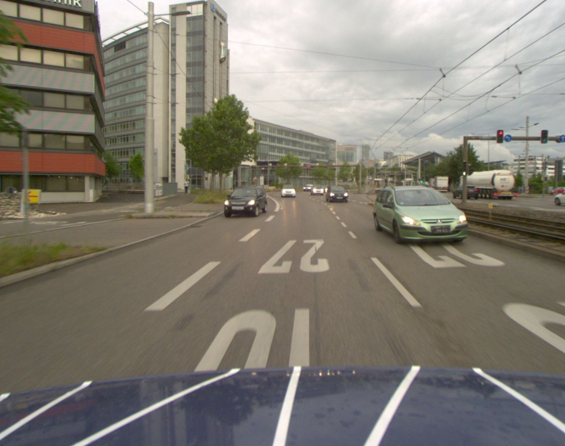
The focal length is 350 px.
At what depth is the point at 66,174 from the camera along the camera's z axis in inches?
1373

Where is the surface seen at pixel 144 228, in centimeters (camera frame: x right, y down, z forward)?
(-562, 17, 1475)

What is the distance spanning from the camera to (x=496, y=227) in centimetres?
1327

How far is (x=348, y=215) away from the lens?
19499 millimetres

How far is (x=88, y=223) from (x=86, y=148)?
24.3 meters

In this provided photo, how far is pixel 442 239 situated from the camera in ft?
30.4

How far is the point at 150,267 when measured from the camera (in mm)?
8127

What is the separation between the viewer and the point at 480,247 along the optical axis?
8.84 metres

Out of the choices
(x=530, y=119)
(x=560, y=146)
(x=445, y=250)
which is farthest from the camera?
(x=530, y=119)

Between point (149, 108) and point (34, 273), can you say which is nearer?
point (34, 273)

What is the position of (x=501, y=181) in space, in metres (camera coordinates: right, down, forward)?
(24.05, -4.53, 36.93)

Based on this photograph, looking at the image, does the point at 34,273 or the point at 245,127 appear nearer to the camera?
the point at 34,273

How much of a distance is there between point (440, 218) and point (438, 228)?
302 millimetres

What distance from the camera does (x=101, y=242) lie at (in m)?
11.2

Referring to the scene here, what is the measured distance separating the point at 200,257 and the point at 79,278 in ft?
8.73

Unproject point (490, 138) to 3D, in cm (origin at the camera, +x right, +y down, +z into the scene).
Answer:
(1614, -654, 2587)

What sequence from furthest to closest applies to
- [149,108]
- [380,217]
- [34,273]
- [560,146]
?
[560,146] → [149,108] → [380,217] → [34,273]

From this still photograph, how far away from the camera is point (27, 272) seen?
722 cm

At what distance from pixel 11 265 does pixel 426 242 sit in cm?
988

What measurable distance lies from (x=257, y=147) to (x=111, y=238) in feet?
85.1

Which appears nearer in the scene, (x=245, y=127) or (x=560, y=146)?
(x=560, y=146)

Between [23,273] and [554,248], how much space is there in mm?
12937

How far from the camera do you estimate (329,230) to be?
1330cm
